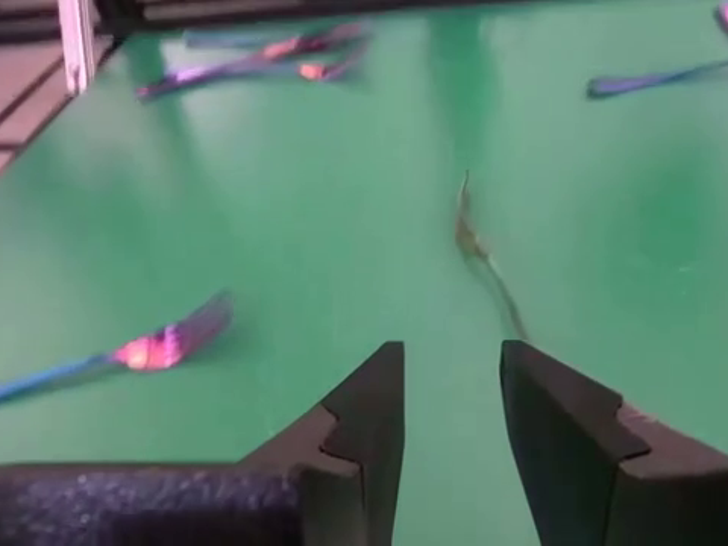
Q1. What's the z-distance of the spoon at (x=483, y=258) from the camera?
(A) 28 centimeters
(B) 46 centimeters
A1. (A) 28 centimeters

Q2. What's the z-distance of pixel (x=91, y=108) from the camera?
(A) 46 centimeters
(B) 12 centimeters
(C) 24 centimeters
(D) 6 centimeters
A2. (A) 46 centimeters

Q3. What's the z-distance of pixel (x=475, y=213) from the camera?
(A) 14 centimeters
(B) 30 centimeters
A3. (B) 30 centimeters

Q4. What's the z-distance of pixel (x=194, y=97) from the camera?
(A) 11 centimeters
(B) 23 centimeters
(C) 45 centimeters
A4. (C) 45 centimeters

